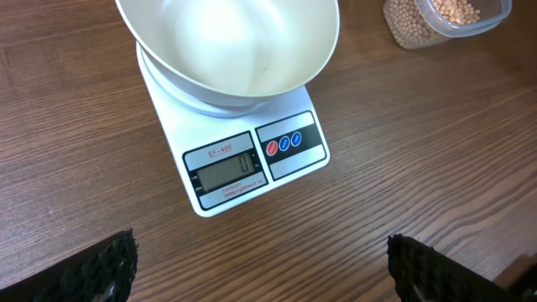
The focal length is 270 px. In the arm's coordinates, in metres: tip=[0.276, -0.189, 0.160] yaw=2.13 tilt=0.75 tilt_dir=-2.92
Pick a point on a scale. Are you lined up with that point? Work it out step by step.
Scale: pixel (245, 149)
Spot straight below the gripper: (213, 229)
Offset right in the image ≈ 0.024 m
Offset up in the image ≈ 0.074 m
Image right, in the arm's axes = (cos(yaw), sin(yaw)) = (cos(2.13), sin(2.13)) = (-0.531, 0.848)
Image up, in the arm's axes = (-sin(yaw), cos(yaw)) = (-0.848, -0.531)
Move = offset right × image right + offset up × image up = 0.024 × (-0.531, 0.848) + 0.074 × (-0.848, -0.531) = (-0.075, -0.019) m
Target = tip + move = (0.276, -0.189) + (-0.075, -0.019) = (0.201, -0.208) m
Length of the move = √((-0.075)² + (-0.019)²) = 0.077 m
Lined up (within 0.02 m)? 0.077 ≥ 0.02, so no
